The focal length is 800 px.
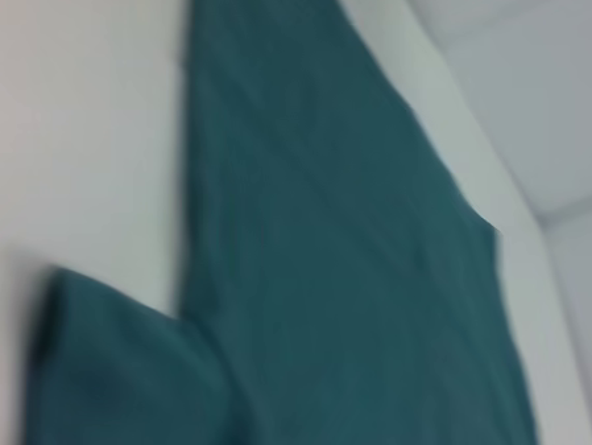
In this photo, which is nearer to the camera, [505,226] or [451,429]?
[451,429]

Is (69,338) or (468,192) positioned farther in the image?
(468,192)

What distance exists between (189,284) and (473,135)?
781 mm

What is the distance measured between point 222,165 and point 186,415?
0.471 feet

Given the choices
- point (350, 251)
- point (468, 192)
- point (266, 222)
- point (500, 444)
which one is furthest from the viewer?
point (468, 192)

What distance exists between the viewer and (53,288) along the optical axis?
257mm

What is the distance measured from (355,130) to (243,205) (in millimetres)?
228

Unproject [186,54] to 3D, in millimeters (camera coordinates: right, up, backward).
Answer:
(-55, 84, -410)

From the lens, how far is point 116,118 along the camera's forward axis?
0.330m

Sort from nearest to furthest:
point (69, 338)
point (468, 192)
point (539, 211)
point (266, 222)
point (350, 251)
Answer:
1. point (69, 338)
2. point (266, 222)
3. point (350, 251)
4. point (468, 192)
5. point (539, 211)

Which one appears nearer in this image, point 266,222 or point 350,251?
point 266,222

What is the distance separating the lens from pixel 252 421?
32.2 centimetres

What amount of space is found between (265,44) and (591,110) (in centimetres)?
71.7

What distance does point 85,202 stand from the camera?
0.950ft

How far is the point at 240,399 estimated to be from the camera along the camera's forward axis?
32.2 cm

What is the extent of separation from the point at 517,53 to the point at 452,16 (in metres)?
0.101

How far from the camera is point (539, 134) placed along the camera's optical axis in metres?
1.127

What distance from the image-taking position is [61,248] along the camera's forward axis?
10.54 inches

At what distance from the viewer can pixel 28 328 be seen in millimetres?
241

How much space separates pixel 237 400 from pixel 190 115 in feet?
0.475

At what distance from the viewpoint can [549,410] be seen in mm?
846

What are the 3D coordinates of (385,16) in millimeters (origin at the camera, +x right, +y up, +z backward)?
(92, 212, -847)

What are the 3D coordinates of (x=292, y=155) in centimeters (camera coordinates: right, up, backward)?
(-0.2, 4.0, -48.1)
